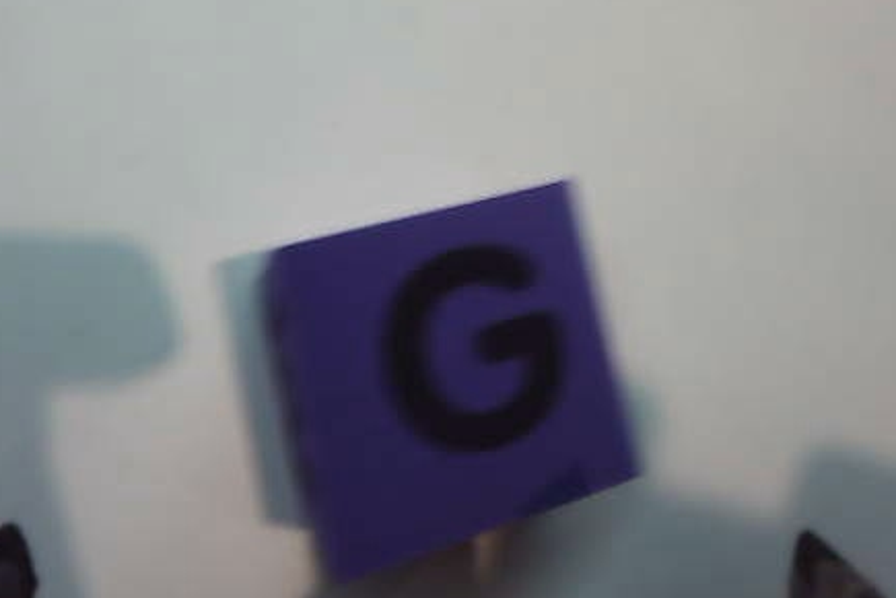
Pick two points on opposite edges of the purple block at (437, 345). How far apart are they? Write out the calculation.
True size ≈ 4.8 cm
Endpoints: (407, 219), (482, 529)
Size in the image = sqrt((482 - 407)^2 + (529 - 219)^2) = 319 px
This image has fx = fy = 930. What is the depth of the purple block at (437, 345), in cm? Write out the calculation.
Depth = focal length * true size / size in the image = 930 * 4.8 / 319 = 14.0 cm
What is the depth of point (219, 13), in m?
0.194
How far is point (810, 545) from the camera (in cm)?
9.4
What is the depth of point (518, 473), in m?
0.145
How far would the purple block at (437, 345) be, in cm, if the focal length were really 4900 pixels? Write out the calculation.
Depth = focal length * true size / size in the image = 4900 * 4.8 / 319 = 73.7 cm
